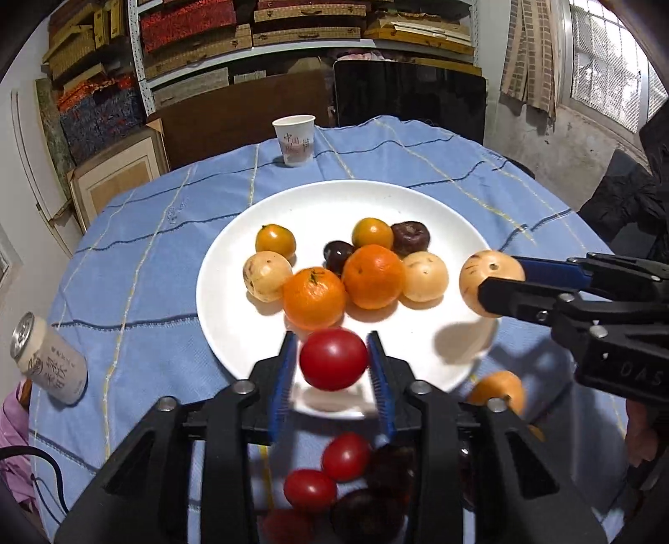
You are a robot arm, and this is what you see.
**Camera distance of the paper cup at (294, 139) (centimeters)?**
38.1cm.

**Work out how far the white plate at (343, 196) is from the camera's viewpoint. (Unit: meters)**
0.291m.

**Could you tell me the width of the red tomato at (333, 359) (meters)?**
0.030m.

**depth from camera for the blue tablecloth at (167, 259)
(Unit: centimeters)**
27.2cm.

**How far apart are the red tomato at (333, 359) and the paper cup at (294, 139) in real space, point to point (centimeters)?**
38.6cm.

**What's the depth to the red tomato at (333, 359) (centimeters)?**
10.1cm.

